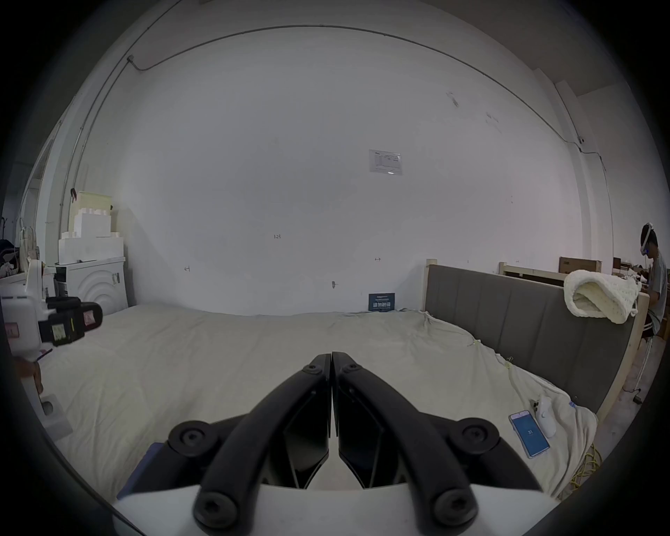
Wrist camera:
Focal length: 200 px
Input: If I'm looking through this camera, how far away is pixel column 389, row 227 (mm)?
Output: ~1202 mm
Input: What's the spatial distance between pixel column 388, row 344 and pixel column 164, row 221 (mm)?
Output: ~1583 mm
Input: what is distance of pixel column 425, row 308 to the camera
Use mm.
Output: ~1142 mm
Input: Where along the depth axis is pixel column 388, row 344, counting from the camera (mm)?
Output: ~742 mm
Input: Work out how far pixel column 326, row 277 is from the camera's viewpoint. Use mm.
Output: ~1192 mm
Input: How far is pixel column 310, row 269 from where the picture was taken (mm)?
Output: ~1178 mm
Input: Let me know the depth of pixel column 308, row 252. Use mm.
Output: ~1167 mm
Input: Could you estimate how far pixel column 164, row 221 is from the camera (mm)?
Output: ~1037 mm
